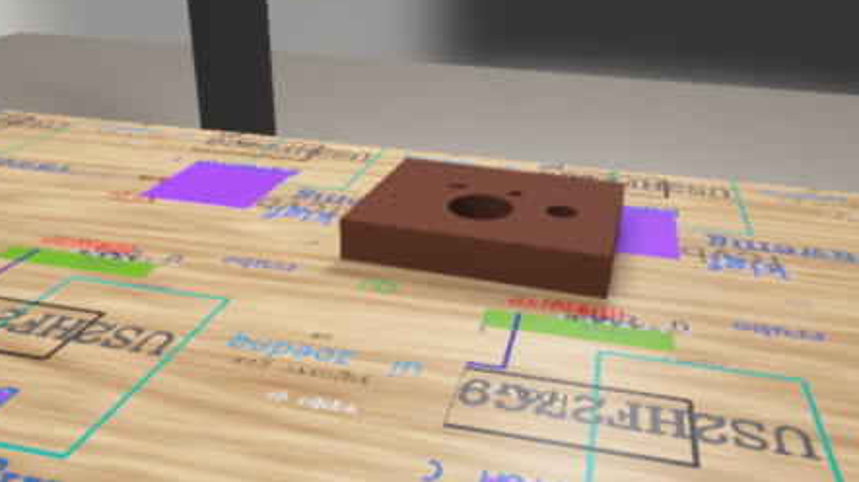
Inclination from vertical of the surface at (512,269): 0°
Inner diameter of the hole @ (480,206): 4.3 cm
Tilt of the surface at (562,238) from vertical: 90°
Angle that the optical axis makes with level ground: 25°
